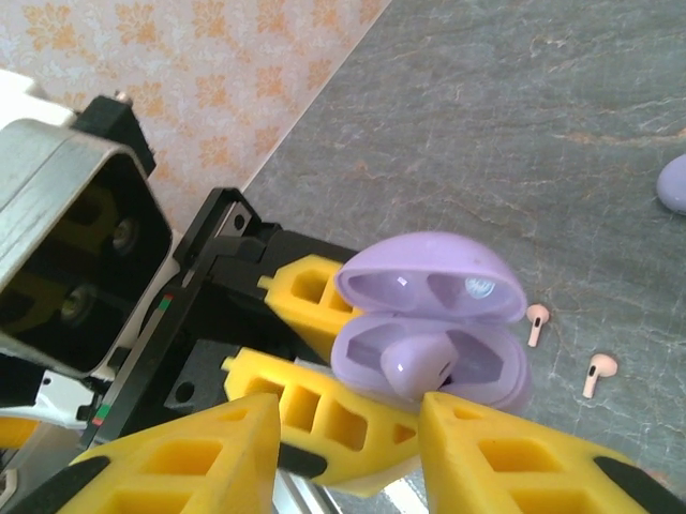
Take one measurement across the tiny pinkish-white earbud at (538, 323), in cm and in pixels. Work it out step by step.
Actual size ≈ 2.6 cm
Endpoints: (538, 304), (538, 337)
Size in pixels = 337 − 304 = 33 px
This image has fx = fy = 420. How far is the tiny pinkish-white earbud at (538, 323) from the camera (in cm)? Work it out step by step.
Distance from the camera = focal length × actual size ÷ size in pixels = 420 × 2.6 ÷ 33 = 33.1 cm
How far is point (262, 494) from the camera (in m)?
0.08
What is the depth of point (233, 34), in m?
0.60
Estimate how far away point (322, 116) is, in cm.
60.5
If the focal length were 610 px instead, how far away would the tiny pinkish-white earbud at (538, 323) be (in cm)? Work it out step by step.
Distance from the camera = focal length × actual size ÷ size in pixels = 610 × 2.6 ÷ 33 = 48.1 cm
